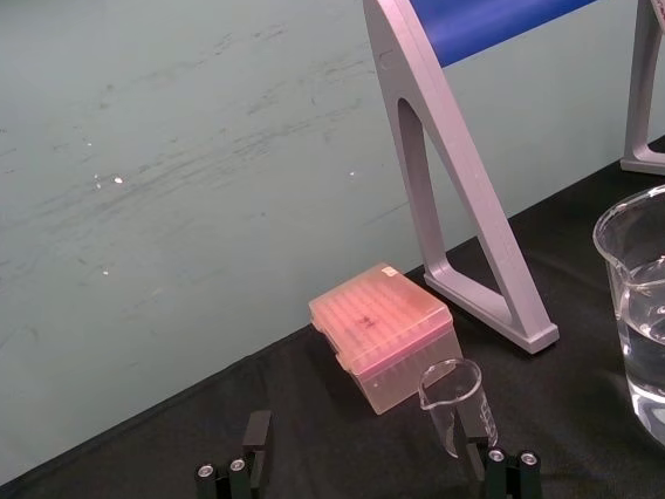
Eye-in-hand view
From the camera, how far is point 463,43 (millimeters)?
285 mm.
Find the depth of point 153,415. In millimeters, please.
405 mm.
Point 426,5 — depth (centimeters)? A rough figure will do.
28 cm.
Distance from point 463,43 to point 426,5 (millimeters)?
32 mm.
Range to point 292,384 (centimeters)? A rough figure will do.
38 cm.
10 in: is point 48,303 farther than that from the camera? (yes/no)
Yes.
